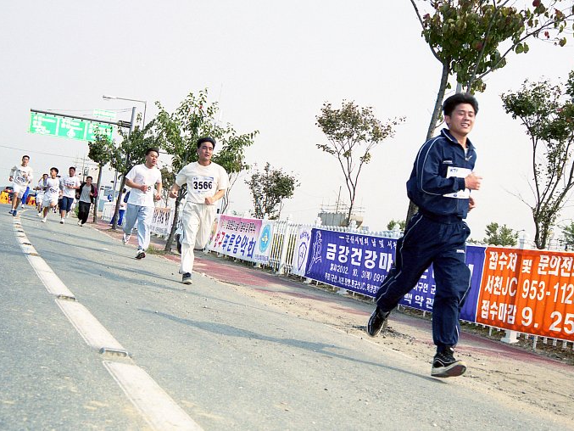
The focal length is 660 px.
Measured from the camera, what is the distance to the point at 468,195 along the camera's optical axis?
5.02m

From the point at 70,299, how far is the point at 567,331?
663 centimetres

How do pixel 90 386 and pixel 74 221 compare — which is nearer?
pixel 90 386

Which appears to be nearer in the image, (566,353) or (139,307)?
(139,307)

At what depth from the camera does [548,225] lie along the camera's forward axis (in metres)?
22.1

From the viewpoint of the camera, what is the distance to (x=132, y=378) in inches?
125

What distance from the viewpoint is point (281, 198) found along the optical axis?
192 feet

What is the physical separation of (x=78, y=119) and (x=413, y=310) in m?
36.1

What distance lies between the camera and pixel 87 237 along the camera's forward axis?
58.2 ft

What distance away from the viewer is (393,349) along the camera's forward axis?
690cm

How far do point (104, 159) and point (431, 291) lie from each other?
31.3 meters

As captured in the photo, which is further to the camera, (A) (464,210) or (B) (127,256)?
(B) (127,256)

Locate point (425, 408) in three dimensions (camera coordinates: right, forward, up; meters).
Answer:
(0.80, 3.80, -1.12)

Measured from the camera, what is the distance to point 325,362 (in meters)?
4.77

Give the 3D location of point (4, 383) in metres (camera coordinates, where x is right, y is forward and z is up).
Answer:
(-1.21, 2.83, -0.72)

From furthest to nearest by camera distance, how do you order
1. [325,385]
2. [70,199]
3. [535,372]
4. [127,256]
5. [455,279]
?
[70,199], [127,256], [535,372], [455,279], [325,385]

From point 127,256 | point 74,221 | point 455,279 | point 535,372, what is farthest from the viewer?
point 74,221

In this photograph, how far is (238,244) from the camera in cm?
2294

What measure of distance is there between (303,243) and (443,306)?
1264 centimetres

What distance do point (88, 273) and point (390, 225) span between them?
61.8 meters

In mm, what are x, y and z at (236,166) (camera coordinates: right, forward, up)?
(-1608, 21193, 1568)

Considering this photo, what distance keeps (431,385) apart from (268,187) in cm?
5392

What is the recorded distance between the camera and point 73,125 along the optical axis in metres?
44.5
